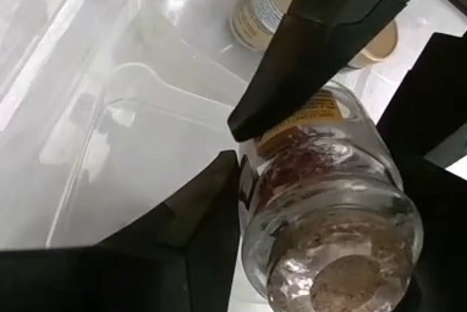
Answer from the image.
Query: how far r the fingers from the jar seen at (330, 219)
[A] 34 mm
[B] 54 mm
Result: A
